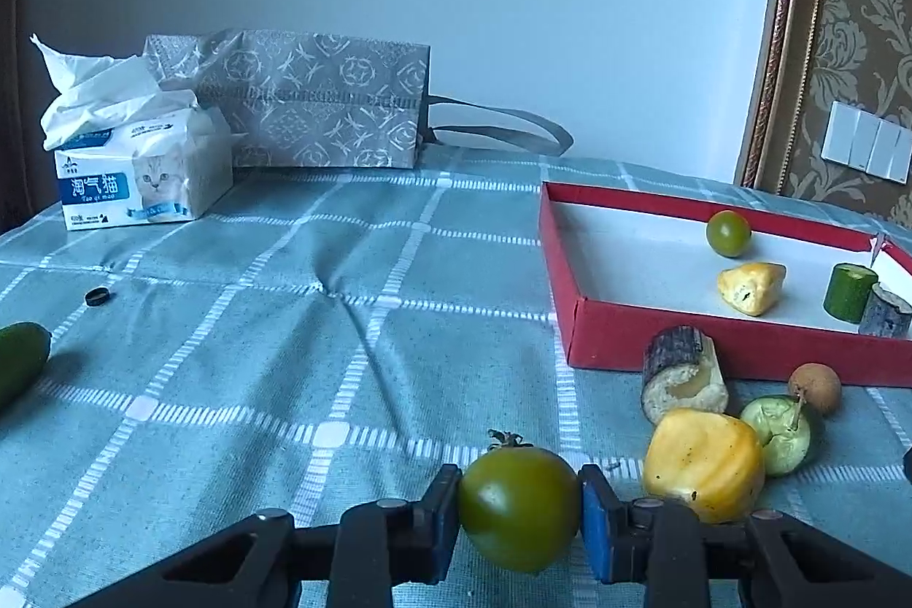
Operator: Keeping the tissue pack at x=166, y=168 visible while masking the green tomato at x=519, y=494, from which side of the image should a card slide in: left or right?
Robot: Right.
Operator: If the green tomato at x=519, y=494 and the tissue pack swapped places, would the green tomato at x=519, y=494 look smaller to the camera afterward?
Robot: Yes.
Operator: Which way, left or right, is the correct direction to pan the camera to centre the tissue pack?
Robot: Left.
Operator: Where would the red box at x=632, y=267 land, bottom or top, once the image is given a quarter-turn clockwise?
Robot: Bottom.
